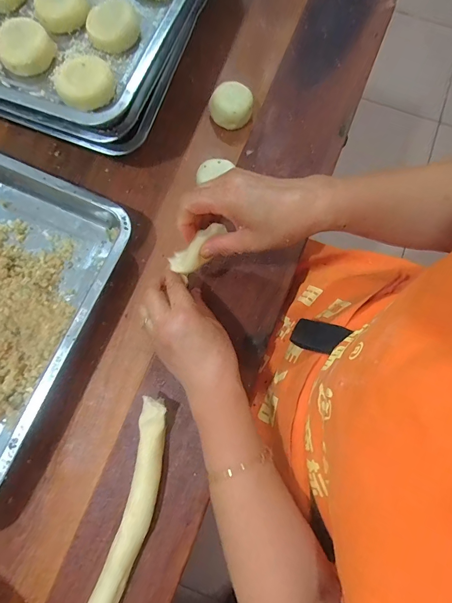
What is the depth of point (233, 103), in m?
0.449
